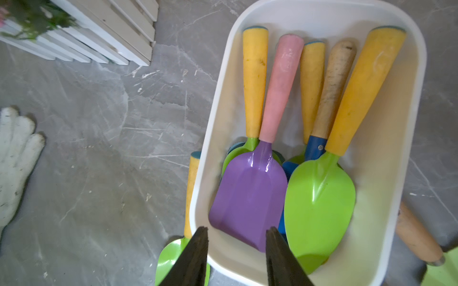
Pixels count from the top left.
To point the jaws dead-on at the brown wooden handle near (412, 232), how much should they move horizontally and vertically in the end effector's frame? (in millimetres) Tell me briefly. Move the gripper 170mm right and 51mm down.
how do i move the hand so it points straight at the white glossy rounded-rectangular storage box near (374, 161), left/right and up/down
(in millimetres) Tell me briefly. Shift it 128mm right and 10mm up.
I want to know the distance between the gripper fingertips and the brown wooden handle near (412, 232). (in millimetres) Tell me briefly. Around 182mm to the brown wooden handle near (412, 232).
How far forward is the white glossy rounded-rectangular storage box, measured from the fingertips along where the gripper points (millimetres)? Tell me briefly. Roughly 62mm.
